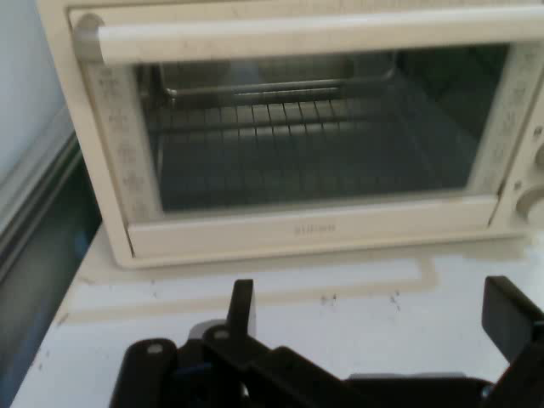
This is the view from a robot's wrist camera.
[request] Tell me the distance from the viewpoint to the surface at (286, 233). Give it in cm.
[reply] 55.3
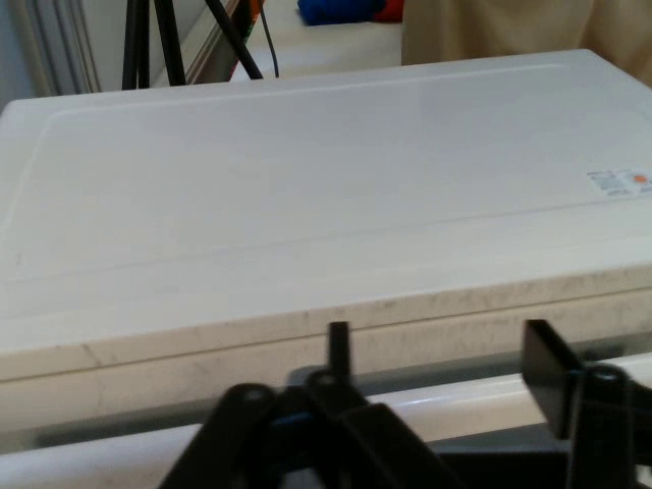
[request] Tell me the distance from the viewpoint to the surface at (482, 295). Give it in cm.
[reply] 31.4
